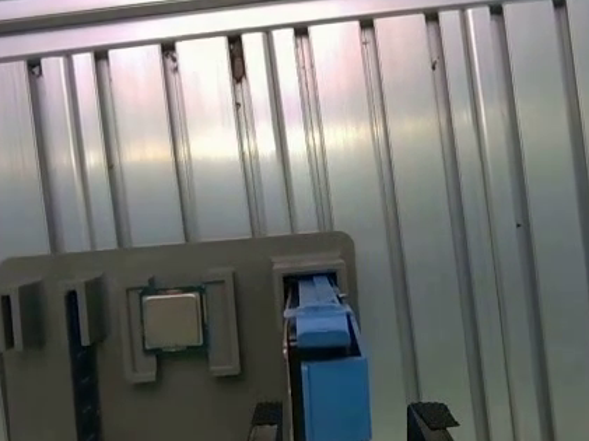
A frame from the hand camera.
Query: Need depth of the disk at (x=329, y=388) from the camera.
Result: 17.3 cm
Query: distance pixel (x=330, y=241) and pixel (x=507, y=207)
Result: 11.0 cm
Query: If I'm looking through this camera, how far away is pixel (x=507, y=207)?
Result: 33.4 cm
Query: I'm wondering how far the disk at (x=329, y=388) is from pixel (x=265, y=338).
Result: 15.4 cm
